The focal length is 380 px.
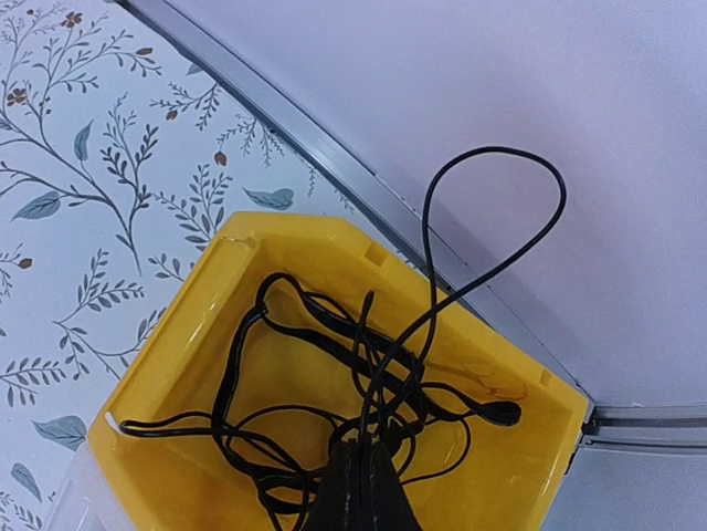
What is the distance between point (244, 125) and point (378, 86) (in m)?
0.081

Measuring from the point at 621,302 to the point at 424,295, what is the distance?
14.8cm

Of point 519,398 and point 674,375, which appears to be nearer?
point 519,398

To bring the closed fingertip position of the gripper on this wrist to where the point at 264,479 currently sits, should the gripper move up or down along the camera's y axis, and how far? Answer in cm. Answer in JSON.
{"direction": "down", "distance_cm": 3.7}

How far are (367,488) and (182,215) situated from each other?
162 millimetres

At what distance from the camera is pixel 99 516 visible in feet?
0.287

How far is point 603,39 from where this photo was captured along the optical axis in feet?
0.334

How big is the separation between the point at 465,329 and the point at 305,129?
16.8 centimetres

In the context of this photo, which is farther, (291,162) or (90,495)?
(291,162)

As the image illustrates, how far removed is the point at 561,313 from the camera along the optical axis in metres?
0.229

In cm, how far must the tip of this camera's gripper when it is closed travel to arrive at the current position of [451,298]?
6.3

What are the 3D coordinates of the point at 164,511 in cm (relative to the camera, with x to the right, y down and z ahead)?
(-6.2, 8.0, 9.3)

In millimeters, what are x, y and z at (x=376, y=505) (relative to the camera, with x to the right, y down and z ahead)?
(4, 47, 64)

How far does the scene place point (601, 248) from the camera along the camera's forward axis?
0.563ft

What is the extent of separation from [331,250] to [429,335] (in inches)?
1.79

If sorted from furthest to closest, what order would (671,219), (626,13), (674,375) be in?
1. (674,375)
2. (671,219)
3. (626,13)

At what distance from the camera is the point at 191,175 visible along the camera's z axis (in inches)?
7.43

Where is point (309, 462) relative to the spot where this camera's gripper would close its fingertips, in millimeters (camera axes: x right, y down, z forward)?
(-24, 47, 76)

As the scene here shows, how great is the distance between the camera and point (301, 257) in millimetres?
141

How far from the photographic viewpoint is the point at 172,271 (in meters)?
0.173

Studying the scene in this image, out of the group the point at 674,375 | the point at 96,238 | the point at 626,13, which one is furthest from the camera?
the point at 674,375

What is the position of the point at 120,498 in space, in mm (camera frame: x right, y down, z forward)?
(-76, 76, 90)

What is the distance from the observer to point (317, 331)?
0.597ft

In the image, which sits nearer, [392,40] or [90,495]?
[90,495]

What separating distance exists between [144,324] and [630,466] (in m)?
0.366

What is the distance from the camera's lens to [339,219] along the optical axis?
0.125m

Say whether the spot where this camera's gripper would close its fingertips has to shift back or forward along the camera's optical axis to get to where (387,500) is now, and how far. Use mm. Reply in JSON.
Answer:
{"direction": "back", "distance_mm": 29}
